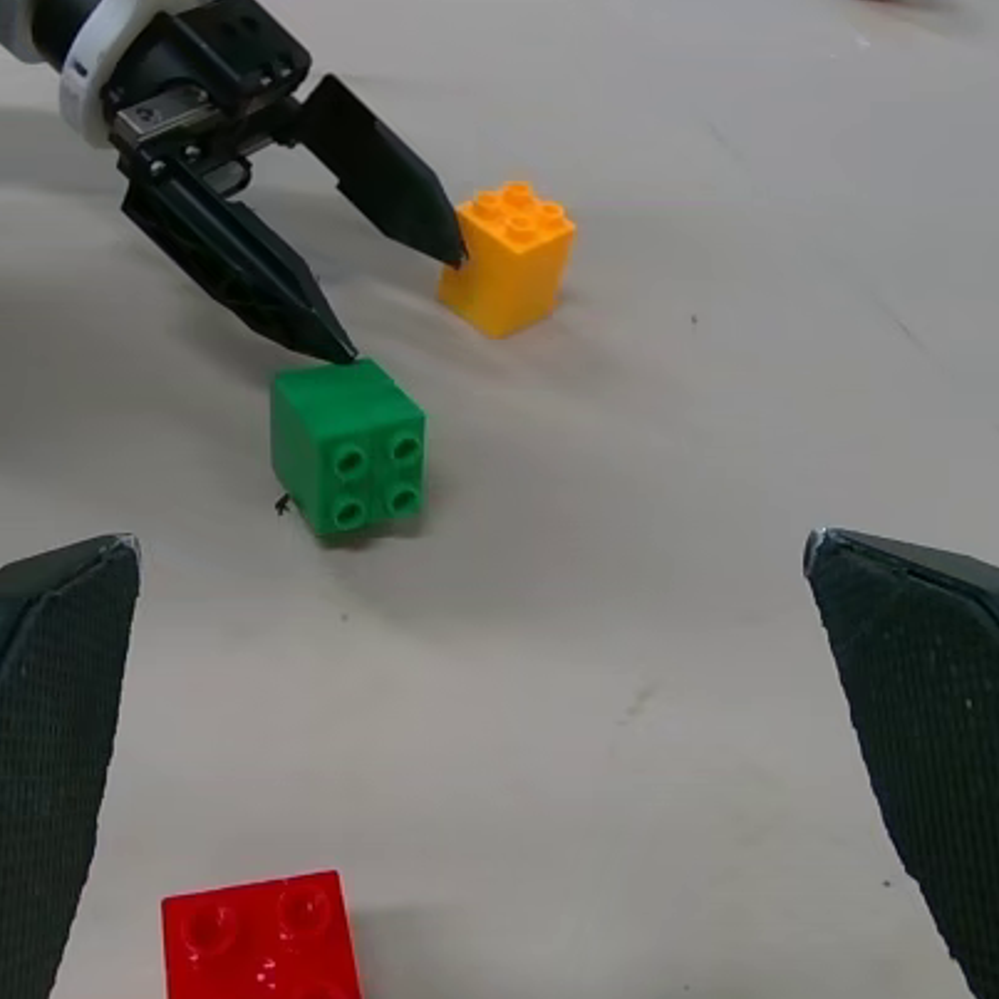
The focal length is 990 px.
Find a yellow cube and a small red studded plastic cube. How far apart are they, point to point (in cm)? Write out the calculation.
Yellow cube: at (519, 234), depth ~ 30.6 cm
Small red studded plastic cube: at (259, 955), depth ~ 14.6 cm
Offset in the image plane ~ 15.6 cm
Depth offset = 30.6 - 14.6 = 16.0 cm
Straight-line distance = sqrt(offset in the image plane**2 + depth offset**2) = sqrt(15.6**2 + 16.0**2) = 22.3 cm
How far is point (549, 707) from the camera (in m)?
0.224
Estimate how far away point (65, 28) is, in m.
0.267
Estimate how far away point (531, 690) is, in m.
0.227
